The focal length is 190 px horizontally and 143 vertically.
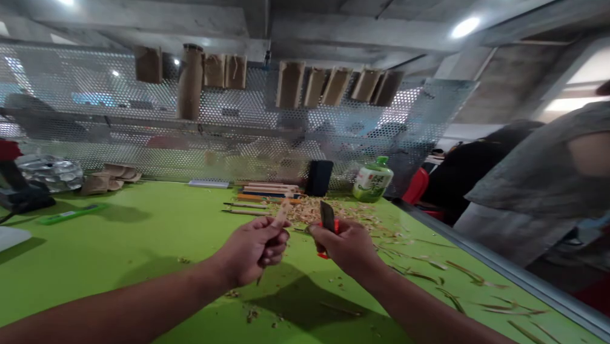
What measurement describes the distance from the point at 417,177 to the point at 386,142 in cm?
105.3

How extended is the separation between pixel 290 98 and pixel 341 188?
0.503 metres

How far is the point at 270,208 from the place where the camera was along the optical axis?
0.567 m

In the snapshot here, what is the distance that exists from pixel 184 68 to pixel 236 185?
0.475 m

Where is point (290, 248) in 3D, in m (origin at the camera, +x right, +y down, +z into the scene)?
(-0.029, 0.213, 0.392)

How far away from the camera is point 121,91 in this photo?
5748 millimetres

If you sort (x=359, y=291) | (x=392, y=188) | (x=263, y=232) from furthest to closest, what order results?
(x=392, y=188) > (x=359, y=291) > (x=263, y=232)

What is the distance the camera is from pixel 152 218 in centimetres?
38.2

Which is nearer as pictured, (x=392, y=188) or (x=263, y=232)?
(x=263, y=232)

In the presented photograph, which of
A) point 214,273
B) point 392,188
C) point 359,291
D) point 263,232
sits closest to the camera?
point 214,273

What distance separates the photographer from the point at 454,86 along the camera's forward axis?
0.721m

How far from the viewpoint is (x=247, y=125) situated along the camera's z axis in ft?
13.554

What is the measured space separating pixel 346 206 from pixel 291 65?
1.865ft

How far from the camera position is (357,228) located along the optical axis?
0.292 metres

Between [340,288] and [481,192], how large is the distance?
112.1 cm

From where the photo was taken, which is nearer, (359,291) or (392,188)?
(359,291)

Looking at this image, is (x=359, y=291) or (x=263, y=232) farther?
(x=359, y=291)

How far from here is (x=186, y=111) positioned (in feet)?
1.667

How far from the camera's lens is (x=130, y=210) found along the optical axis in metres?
0.396

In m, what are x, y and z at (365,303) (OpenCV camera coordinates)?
(0.093, 0.267, 0.300)

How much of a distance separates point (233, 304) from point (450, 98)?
88.2 centimetres

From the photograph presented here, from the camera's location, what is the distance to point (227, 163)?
2.766 feet

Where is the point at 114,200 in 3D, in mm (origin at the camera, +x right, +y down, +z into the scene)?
(-543, 103, 428)
